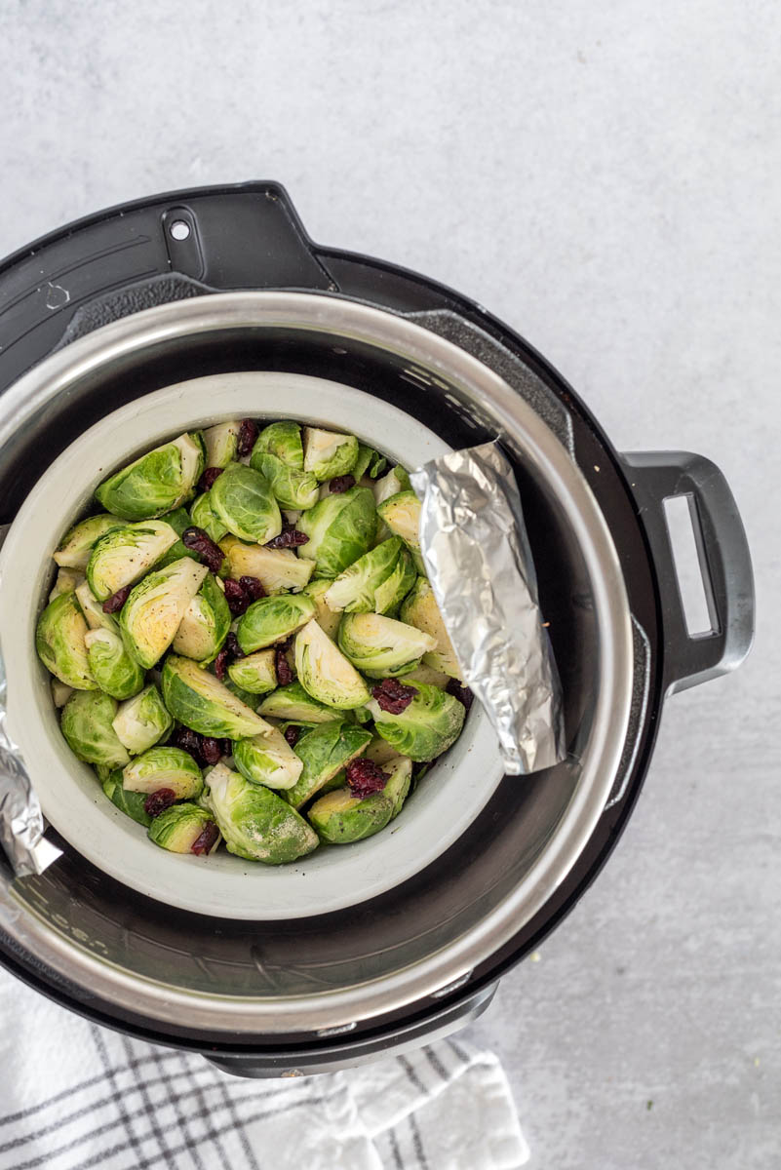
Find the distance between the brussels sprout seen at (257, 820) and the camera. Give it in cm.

The camera is 51.0 centimeters from the brussels sprout seen at (257, 820).

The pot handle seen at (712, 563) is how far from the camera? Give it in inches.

Looks like 20.4 inches.

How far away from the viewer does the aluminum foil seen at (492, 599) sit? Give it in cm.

I'd estimate 48.8 centimeters.

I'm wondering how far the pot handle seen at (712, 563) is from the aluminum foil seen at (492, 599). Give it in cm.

Looks like 8.5 centimeters.

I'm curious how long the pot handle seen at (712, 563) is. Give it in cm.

It measures roughly 7.7 centimeters.

